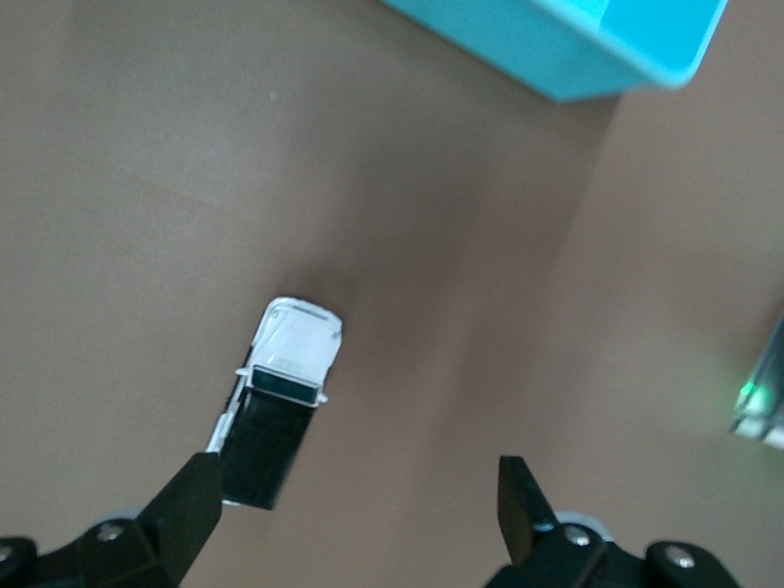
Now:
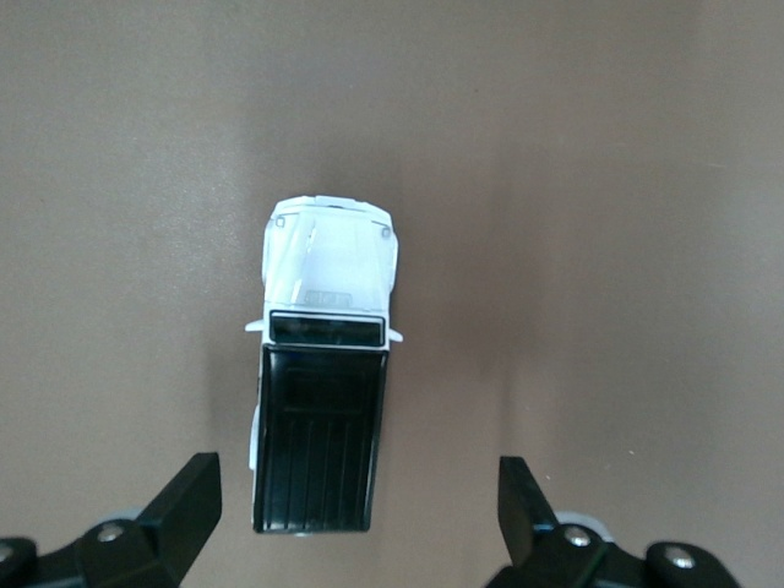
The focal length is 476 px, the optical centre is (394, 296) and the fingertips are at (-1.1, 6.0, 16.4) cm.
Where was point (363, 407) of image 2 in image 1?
[293, 436]
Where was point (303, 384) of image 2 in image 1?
[262, 414]
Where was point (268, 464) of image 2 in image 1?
[226, 456]
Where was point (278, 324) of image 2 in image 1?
[257, 374]
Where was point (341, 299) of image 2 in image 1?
[296, 368]
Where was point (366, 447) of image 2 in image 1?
[287, 459]
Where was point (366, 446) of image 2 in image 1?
[287, 458]
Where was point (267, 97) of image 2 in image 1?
[289, 229]
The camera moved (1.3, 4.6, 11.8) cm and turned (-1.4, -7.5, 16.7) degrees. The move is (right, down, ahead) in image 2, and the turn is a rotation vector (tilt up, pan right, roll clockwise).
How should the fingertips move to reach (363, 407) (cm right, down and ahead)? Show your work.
In image 1: (293, 436)
Lens distortion: small
Without the rotation = (293, 436) rotated by (1.4, 7.5, -16.7) degrees = (398, 436)
Disparity in x = 398 - 363 = 35 px
Pixels from centre = 398 - 394 = 4 px
Depth = (focal length * move right - pixels from centre * move ahead) / disparity = (476 * 1.3 - 4 * 11.8) / 35 = (618.8 - 47.2) / 35 = 571.6 / 35 = 16.3 cm
Right of the camera = (x - centre x) * depth / focal length = (363 - 394) * 16.3 / 476 = -1.1 cm
Down from the camera = (y - centre y) * depth / focal length = (407 - 296) * 16.3 / 476 = 3.8 cm
Offset = (right, down, depth) - fingertips = (-1.1, 3.8, 16.3) - (-1.1, 6.0, 16.4) = (0.0, -2.2, -0.1) cm
Is that point where the fingertips would close? no
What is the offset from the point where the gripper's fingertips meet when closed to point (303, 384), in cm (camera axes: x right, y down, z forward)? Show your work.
In image 1: (262, 414)
Lens distortion: small
Without the rotation = (262, 414) rotated by (1.4, 7.5, -16.7) degrees = (363, 422)
Disparity in x = 363 - 303 = 60 px
Pixels from centre = 363 - 394 = -31 px
Depth = (focal length * move right - pixels from centre * move ahead) / disparity = (476 * 1.3 - (-31) * 11.8) / 60 = (618.8 - (-365.8)) / 60 = 984.6 / 60 = 16.4 cm
Right of the camera = (x - centre x) * depth / focal length = (303 - 394) * 16.4 / 476 = -3.1 cm
Down from the camera = (y - centre y) * depth / focal length = (384 - 296) * 16.4 / 476 = 3.0 cm
Offset = (right, down, depth) - fingertips = (-3.1, 3.0, 16.4) - (-1.1, 6.0, 16.4) = (-2.0, -3.0, 0.0) cm
Is that point where the fingertips would close? no
